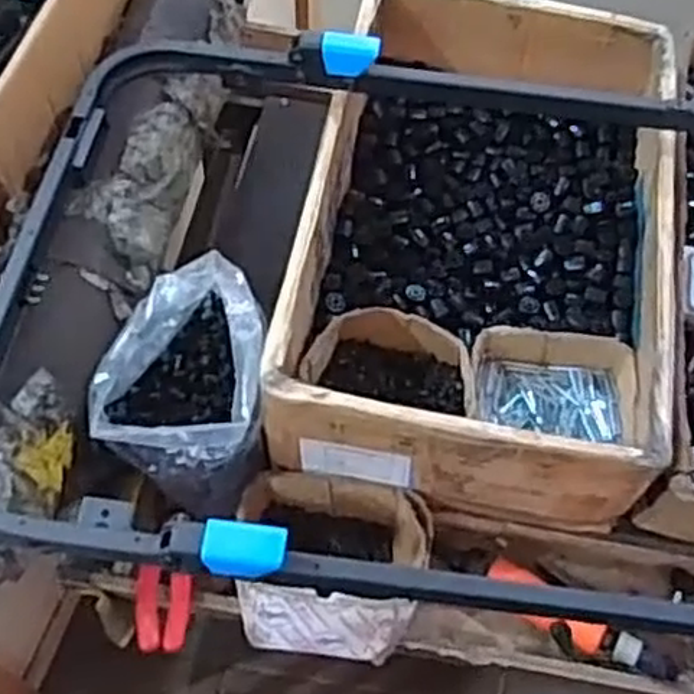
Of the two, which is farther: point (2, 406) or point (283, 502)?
point (283, 502)

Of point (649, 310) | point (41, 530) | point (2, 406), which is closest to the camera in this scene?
point (41, 530)

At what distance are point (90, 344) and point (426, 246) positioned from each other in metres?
0.38

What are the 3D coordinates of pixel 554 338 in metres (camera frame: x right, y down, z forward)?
(0.208, -0.009, 0.945)

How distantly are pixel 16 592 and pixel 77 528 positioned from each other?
2.697 feet

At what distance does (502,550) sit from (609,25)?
1.907ft

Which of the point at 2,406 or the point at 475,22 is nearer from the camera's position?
the point at 2,406

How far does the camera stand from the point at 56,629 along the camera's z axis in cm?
145.8

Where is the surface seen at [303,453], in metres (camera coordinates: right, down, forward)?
(-0.039, 0.097, 0.896)

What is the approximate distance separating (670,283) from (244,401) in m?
0.40

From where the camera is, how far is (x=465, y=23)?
41.35 inches

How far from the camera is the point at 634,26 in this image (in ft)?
3.35

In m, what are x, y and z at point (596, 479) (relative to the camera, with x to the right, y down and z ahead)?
(0.216, 0.113, 0.824)

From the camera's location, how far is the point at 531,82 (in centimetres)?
107.3

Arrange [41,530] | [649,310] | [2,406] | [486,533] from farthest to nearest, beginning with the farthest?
[486,533] > [649,310] > [2,406] > [41,530]

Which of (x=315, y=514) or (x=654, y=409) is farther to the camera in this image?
(x=315, y=514)

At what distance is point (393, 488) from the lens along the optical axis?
90.7cm

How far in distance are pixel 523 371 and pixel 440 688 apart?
29.70 inches

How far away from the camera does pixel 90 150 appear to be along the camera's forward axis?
862 mm

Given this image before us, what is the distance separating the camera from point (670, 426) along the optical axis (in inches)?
31.37

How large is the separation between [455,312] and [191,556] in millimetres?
424

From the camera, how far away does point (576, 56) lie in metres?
1.05

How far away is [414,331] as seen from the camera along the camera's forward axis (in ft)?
3.15
